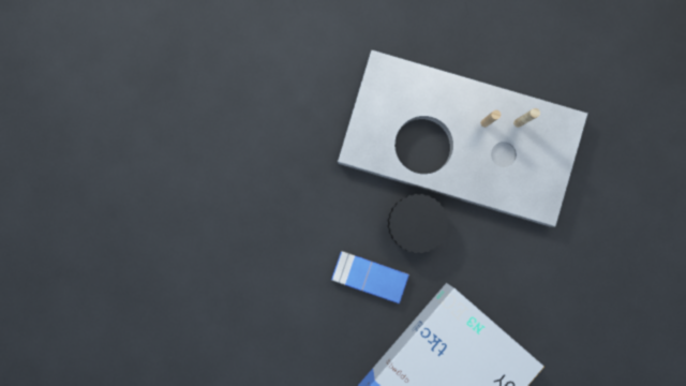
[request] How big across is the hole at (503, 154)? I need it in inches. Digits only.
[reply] 0.7
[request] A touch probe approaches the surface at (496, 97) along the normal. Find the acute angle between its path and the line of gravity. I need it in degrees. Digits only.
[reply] 0
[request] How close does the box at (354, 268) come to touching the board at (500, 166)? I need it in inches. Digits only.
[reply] 2.5
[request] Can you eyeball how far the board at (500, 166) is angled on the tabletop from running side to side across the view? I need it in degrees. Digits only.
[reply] 17
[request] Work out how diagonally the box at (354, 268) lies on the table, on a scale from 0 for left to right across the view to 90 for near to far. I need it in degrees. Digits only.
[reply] 19
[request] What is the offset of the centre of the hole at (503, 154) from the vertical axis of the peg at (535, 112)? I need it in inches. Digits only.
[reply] 1.0
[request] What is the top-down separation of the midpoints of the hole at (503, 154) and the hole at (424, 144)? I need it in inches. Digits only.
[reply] 2.3
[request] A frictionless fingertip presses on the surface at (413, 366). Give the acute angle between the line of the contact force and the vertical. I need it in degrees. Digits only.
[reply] 0
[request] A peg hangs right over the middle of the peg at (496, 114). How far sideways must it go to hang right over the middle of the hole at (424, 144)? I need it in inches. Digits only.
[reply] 1.9
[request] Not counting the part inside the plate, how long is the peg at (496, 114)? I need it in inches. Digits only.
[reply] 1.4
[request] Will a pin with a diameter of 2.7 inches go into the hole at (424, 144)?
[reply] no
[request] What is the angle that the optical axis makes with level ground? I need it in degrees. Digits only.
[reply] 87
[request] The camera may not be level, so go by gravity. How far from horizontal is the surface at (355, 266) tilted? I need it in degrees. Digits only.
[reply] 0
